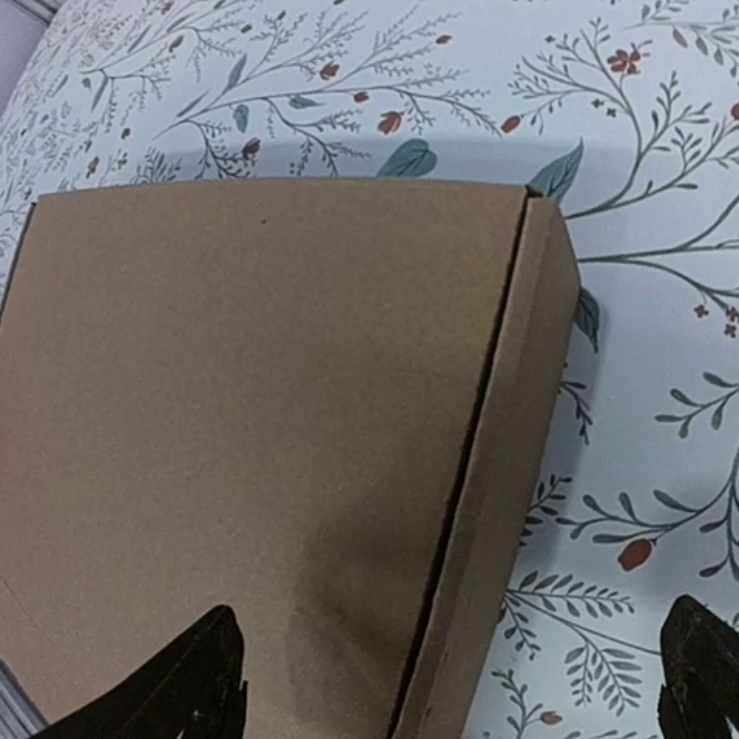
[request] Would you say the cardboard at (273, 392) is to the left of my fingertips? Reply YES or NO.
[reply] YES.
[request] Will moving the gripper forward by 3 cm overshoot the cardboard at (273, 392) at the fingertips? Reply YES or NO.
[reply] NO.
